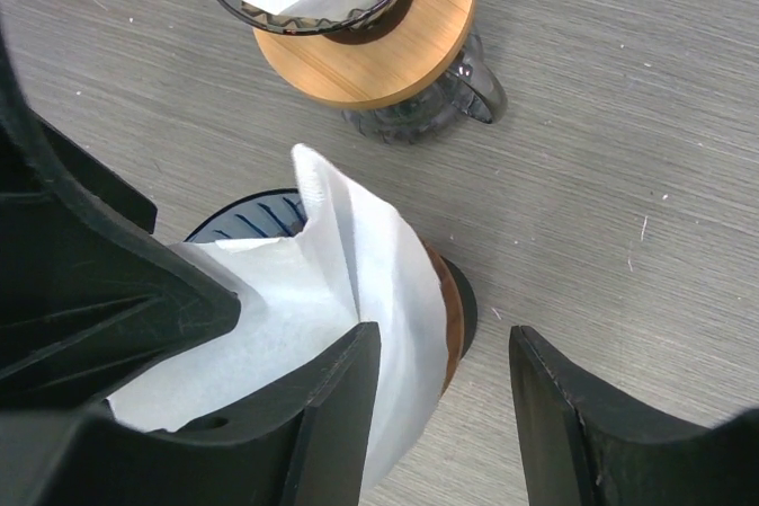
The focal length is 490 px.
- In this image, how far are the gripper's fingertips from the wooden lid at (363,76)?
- 158 millimeters.
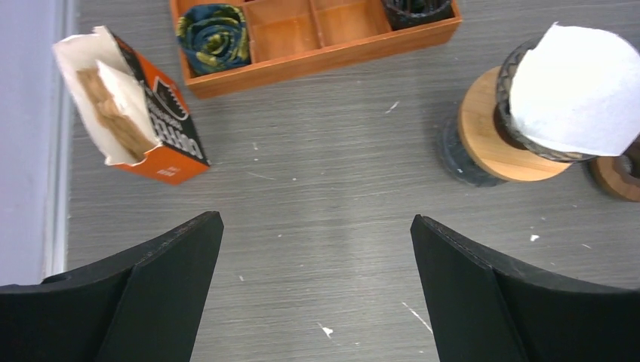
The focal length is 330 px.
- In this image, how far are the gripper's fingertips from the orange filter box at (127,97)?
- 272 millimeters.
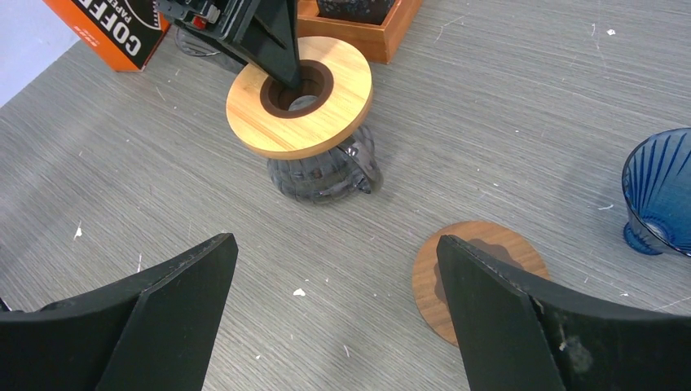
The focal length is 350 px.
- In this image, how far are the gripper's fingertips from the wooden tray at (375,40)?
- 313 millimeters.
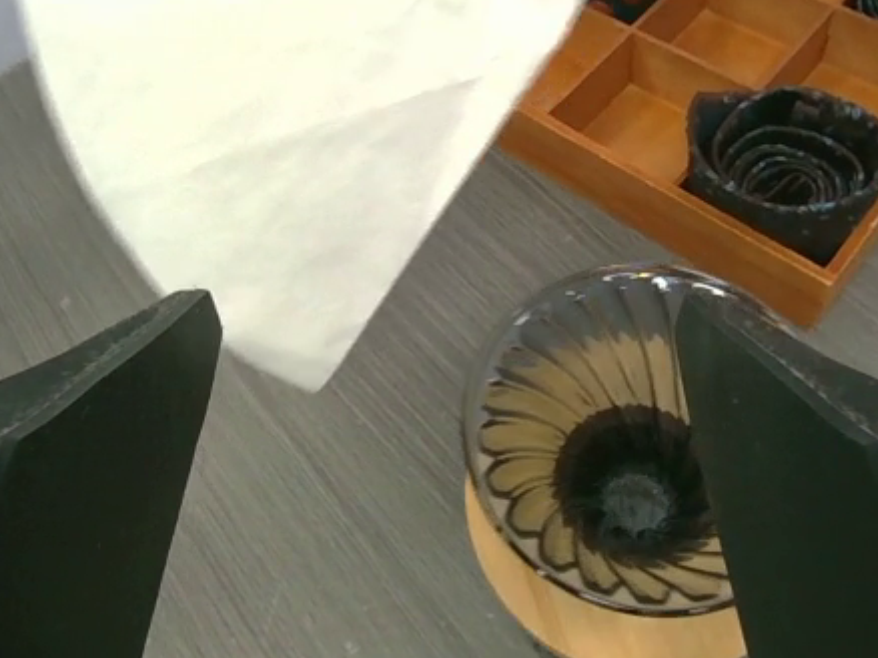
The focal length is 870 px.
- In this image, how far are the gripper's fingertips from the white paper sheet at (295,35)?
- 70 millimeters.
